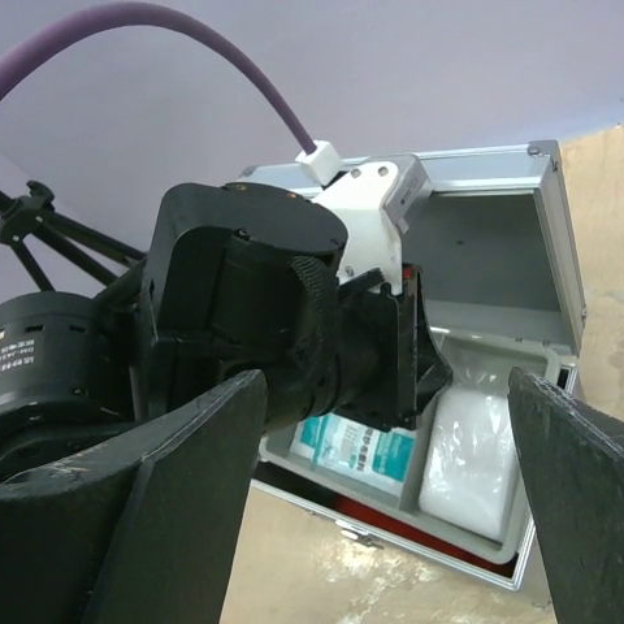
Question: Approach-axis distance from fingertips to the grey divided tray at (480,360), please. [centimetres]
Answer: The grey divided tray at (480,360): 15.7 centimetres.

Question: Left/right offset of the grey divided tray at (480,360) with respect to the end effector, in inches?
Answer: Estimate: 2.9 inches to the right.

